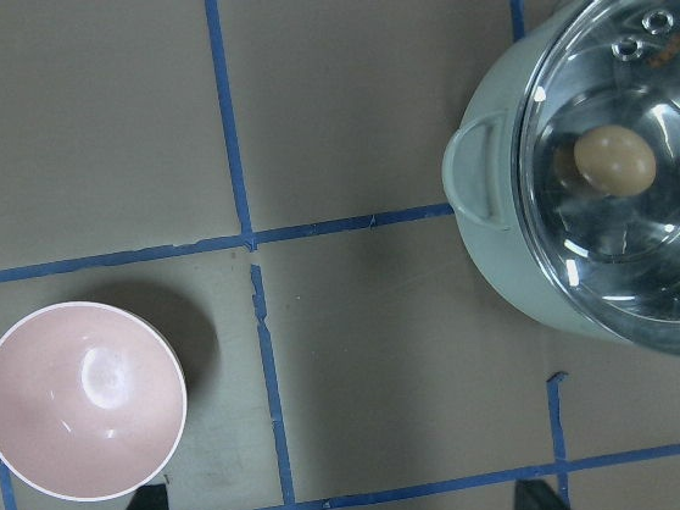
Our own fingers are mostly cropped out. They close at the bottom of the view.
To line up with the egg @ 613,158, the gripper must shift right.
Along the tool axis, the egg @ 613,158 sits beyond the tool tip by 0.247 meters.
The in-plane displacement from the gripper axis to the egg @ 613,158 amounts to 0.207 meters right and 0.125 meters up.
